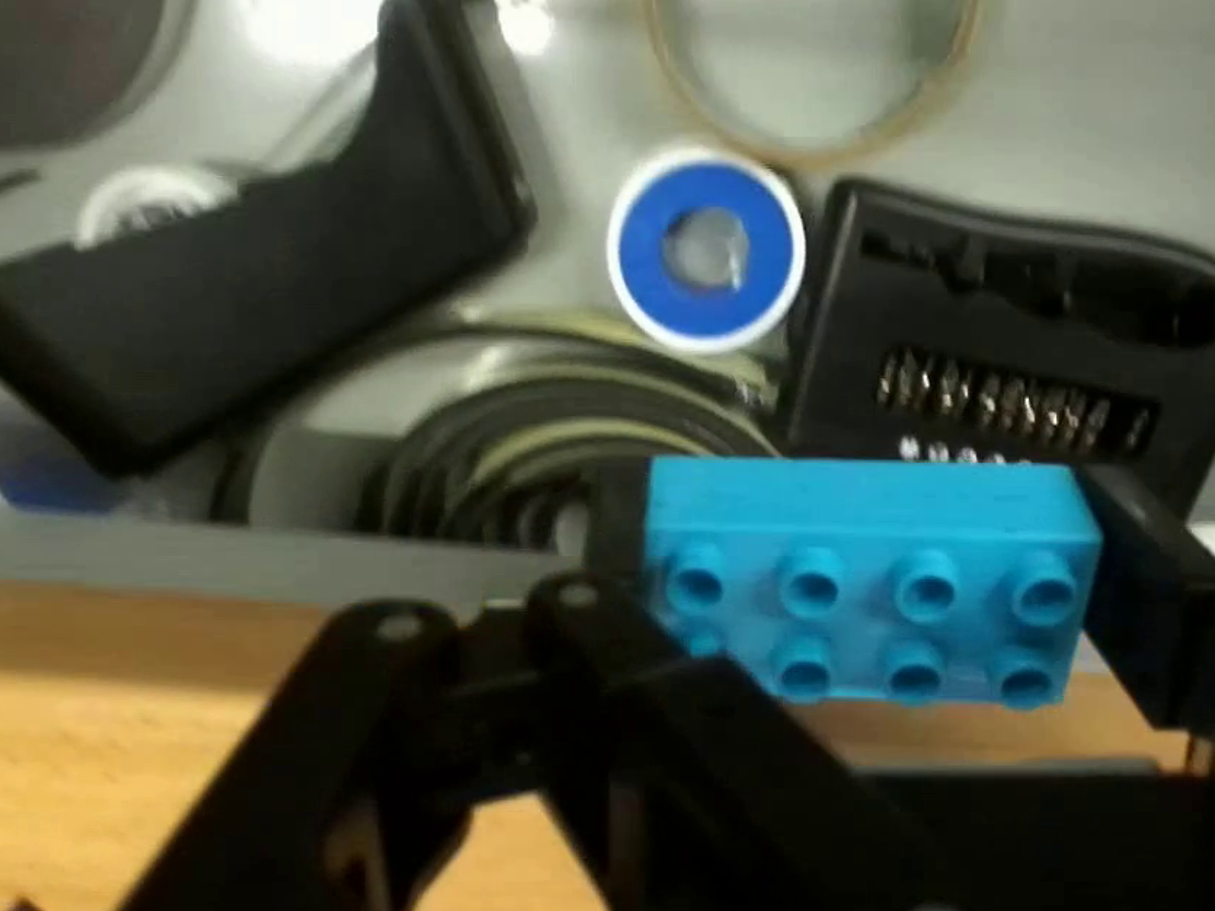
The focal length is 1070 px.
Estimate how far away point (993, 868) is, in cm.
8.2
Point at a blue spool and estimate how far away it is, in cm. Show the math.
Location: (648, 248)
Endpoints: (674, 349), (735, 156)
Apparent size = √((735 - 674)² + (349 - 156)²) = 202 px
True size ≈ 6.3 cm
Distance from the camera = focal length × true size / apparent size = 1070 × 6.3 / 202 = 33.4 cm
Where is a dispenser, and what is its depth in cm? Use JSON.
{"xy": [291, 280], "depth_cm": 33.4}
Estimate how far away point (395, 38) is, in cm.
31.8
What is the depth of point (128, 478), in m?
0.349
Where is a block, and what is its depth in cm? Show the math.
Location: (872, 575)
Endpoints: (867, 698), (873, 461)
Apparent size = √((873 - 867)² + (698 - 461)²) = 237 px
True size ≈ 3.5 cm
Distance from the camera = focal length × true size / apparent size = 1070 × 3.5 / 237 = 15.8 cm
